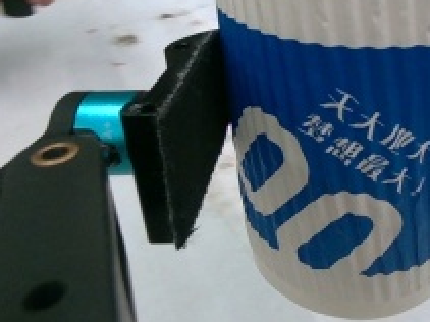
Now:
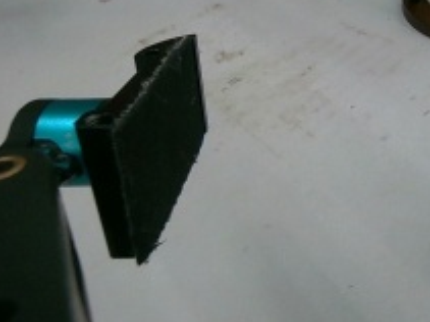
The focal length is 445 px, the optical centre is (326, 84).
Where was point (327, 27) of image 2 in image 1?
hidden
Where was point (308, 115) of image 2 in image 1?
hidden
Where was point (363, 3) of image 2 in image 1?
hidden
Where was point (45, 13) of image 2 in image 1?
[59, 70]
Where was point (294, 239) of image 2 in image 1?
out of view
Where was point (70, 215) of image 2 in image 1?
hidden
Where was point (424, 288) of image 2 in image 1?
out of view
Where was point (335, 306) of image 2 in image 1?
out of view
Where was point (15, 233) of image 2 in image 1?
on the gripper
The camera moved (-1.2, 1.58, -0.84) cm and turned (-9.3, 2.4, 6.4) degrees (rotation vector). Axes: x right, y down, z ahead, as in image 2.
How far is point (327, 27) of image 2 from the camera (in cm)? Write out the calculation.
In image 1: hidden, so can't triangulate
Estimated depth ≈ 34.0 cm
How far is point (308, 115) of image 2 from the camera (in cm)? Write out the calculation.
In image 1: hidden, so can't triangulate
Estimated depth ≈ 26.8 cm
